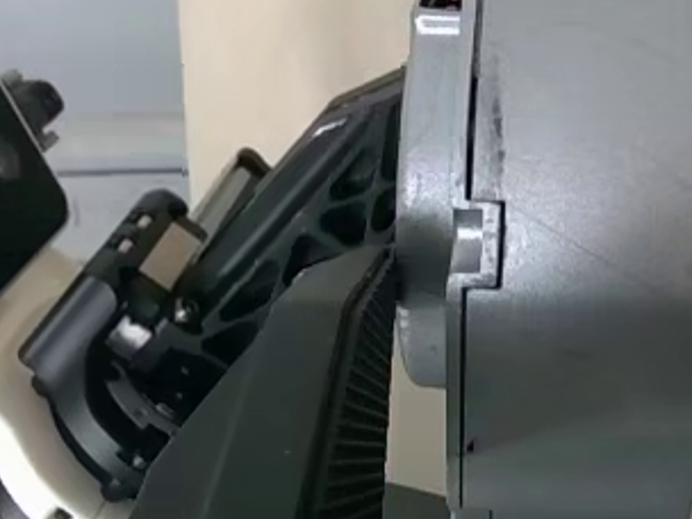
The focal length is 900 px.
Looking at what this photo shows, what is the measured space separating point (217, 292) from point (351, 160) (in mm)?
45

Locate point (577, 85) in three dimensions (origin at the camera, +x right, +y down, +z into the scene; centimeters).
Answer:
(2.3, -1.7, 8.5)

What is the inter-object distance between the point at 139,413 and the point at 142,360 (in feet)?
0.037

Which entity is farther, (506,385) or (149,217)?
(149,217)

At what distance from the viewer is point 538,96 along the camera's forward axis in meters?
0.086

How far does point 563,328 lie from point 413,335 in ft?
0.069

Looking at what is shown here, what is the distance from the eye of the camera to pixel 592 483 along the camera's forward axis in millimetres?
97

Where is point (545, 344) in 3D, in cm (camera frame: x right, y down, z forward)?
(2.0, 0.8, 8.8)

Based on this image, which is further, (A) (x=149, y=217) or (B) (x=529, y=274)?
(A) (x=149, y=217)

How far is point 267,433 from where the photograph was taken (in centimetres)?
7.1

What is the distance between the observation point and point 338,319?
80mm

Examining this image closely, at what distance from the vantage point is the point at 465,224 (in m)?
0.086

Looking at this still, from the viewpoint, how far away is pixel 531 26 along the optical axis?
0.288 ft

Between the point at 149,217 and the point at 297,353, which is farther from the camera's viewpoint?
the point at 149,217

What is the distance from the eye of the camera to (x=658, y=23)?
85 millimetres

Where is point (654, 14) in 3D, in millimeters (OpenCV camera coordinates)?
(31, -25, 86)

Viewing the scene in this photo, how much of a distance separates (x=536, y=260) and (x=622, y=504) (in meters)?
0.032

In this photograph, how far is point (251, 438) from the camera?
7.1 cm

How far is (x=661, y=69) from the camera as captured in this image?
0.084 meters
